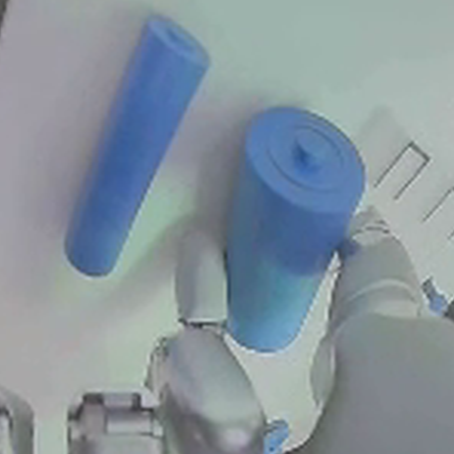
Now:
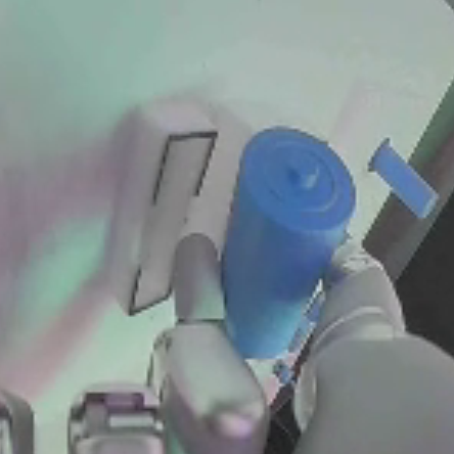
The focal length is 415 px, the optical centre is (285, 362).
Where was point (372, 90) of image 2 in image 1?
out of view
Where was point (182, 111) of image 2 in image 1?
[409, 123]
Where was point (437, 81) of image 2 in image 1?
out of view
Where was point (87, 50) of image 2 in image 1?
[387, 38]
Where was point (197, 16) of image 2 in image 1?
[443, 61]
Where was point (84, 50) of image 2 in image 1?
[386, 37]
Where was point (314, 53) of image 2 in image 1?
out of view
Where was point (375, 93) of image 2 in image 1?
out of view
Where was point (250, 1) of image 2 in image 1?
out of view
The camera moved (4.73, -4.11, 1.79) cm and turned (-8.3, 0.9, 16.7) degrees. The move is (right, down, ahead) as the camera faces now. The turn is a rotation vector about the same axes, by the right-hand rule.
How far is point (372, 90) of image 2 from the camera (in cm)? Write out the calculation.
In image 1: out of view, so can't triangulate
Depth by eye: about 19.3 cm
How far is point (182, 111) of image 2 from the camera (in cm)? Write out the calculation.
In image 1: (409, 123)
Lens distortion: too large to triangulate
Depth by eye: about 10.7 cm
